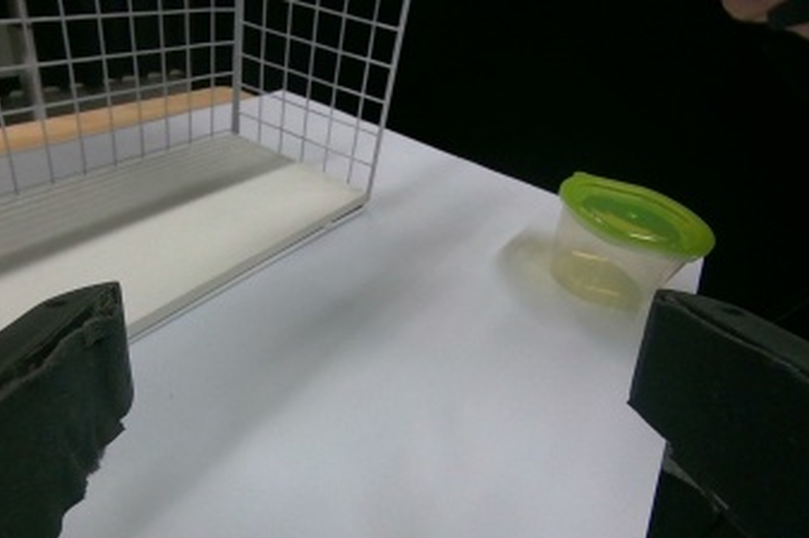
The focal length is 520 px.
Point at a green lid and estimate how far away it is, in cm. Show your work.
Pixel: (623, 240)
Endpoints: (560, 197), (711, 235)
Span in the image = √((711 - 560)² + (235 - 197)²) = 156 px
True span ≈ 10.3 cm
Depth = focal length × true span / span in the image = 520 × 10.3 / 156 = 34.3 cm
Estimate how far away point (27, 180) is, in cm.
37.9
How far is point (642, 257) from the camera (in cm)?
33.9
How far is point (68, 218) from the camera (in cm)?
33.3
